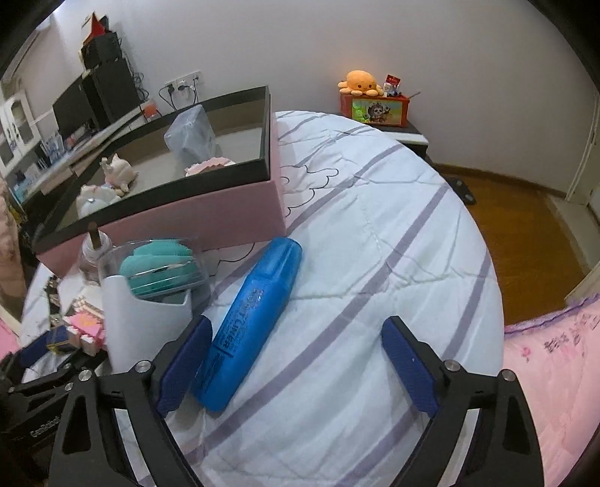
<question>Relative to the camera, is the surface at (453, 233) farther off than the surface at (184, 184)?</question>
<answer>yep</answer>
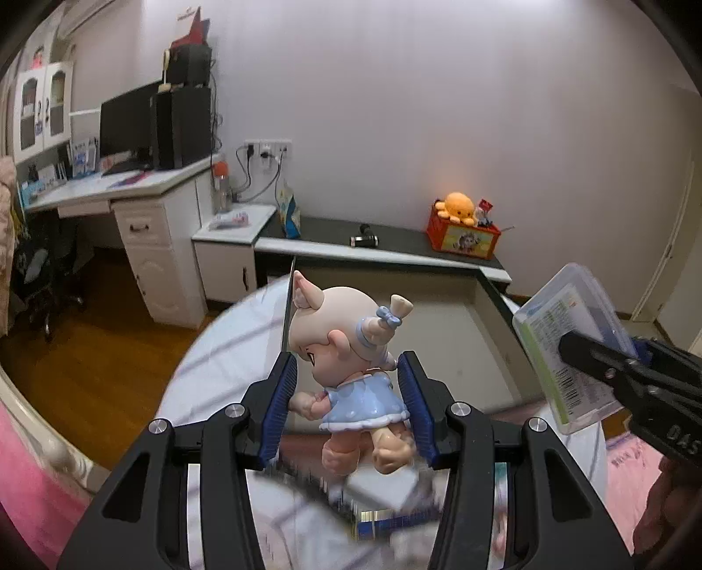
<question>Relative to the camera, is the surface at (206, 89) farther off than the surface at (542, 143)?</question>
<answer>nope</answer>
